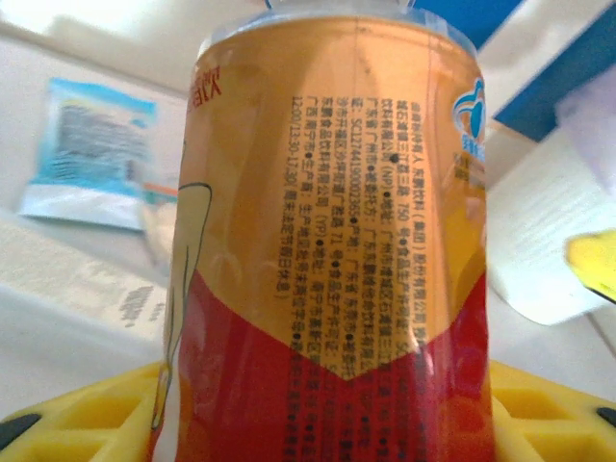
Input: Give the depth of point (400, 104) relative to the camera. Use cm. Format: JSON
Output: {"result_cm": 5.8}
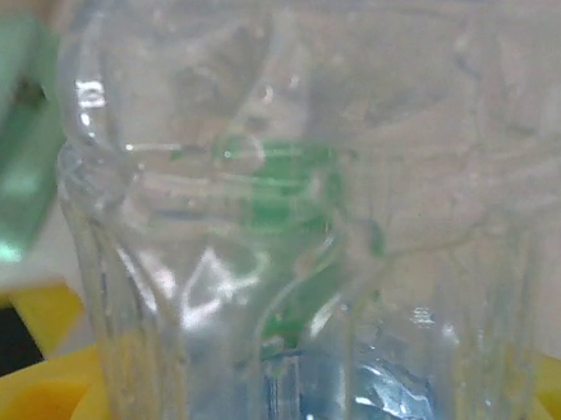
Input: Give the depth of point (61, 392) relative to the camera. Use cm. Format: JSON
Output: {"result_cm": 7.3}
